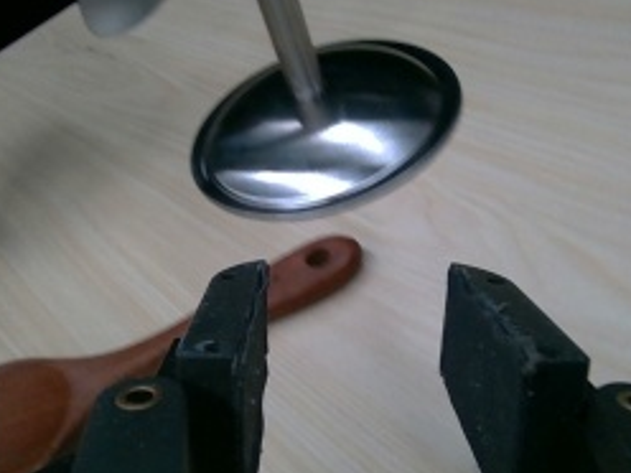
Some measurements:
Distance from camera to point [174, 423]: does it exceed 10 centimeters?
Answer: No.
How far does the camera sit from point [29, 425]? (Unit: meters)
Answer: 0.197
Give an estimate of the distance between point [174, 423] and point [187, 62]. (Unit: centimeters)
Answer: 36.8
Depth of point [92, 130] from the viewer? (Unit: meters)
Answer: 0.366
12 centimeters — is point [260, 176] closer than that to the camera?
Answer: No.
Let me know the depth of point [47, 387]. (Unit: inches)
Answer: 8.2
